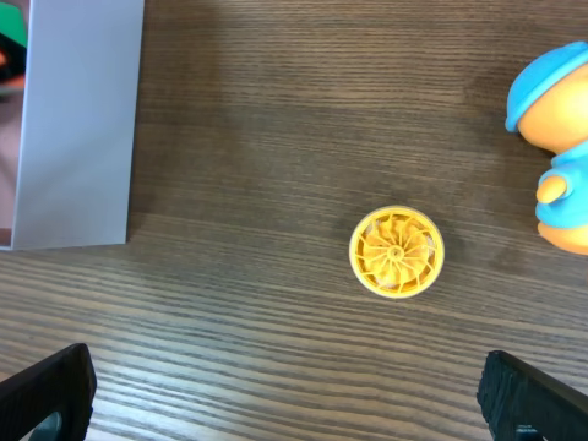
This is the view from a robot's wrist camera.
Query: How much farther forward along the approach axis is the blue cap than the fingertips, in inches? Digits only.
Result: 5.2
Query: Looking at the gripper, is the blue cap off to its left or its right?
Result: right
